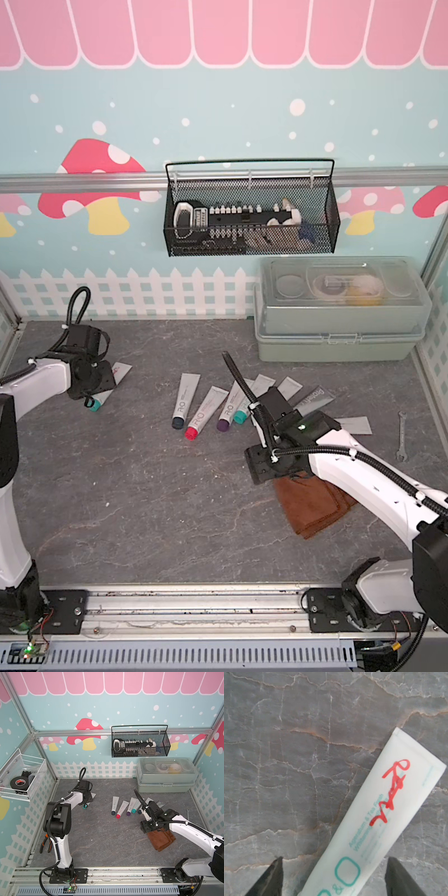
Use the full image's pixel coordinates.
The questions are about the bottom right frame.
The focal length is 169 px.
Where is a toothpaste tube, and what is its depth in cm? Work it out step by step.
Pixel: (371, 818)
Edge pixels: (337, 829), (383, 856)
Apparent size = √((383 - 337)² + (856 - 829)²) = 53 px
Actual size ≈ 3.5 cm
Distance = focal length · actual size / apparent size = 169 · 3.5 / 53 = 11.2 cm
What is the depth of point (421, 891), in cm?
7.1
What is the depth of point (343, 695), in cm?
13.5
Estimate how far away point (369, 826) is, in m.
0.11
